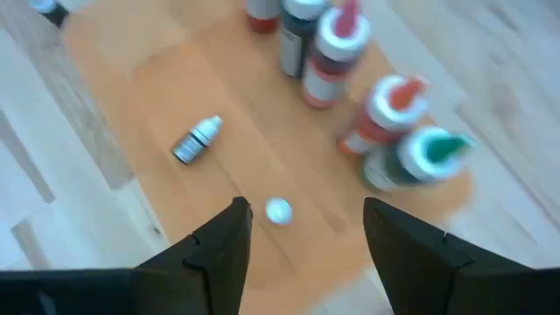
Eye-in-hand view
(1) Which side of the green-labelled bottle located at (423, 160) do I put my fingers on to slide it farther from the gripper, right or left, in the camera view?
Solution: left
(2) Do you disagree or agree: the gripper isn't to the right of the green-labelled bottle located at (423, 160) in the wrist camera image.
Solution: agree
